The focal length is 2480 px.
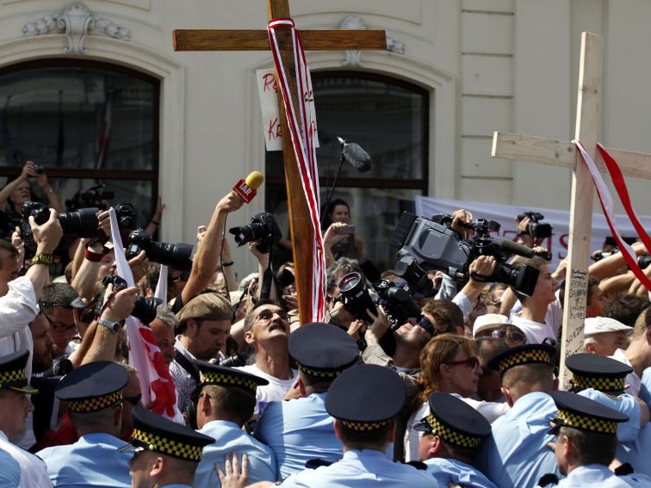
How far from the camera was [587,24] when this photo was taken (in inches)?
993

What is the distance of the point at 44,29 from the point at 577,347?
1216 cm

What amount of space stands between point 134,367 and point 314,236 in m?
1.86

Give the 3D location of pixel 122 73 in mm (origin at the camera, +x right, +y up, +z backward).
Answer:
(-1972, 1658, -24095)

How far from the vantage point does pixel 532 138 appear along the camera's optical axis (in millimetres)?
12393

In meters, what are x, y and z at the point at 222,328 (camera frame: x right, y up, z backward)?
(-0.52, -0.43, -12.55)

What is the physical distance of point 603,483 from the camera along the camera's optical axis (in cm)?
891

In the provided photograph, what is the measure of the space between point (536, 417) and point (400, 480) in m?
1.28

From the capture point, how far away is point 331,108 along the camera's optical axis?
81.4ft

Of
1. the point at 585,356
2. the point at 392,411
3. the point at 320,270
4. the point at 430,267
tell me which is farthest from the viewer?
the point at 430,267

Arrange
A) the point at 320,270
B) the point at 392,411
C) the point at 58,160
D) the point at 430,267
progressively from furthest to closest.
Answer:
the point at 58,160, the point at 430,267, the point at 320,270, the point at 392,411

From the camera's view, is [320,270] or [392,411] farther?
[320,270]

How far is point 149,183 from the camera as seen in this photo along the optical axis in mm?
24064

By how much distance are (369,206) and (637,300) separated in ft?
35.9

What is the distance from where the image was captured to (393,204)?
2505cm

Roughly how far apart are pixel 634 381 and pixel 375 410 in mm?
2378

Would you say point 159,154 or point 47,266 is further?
point 159,154

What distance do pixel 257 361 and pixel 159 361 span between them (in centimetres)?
57

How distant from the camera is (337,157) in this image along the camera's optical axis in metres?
25.1

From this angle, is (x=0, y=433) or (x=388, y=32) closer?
(x=0, y=433)

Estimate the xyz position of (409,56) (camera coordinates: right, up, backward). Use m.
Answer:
(0.83, 1.86, -24.54)

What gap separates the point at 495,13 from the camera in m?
24.9

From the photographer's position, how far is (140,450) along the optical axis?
838cm
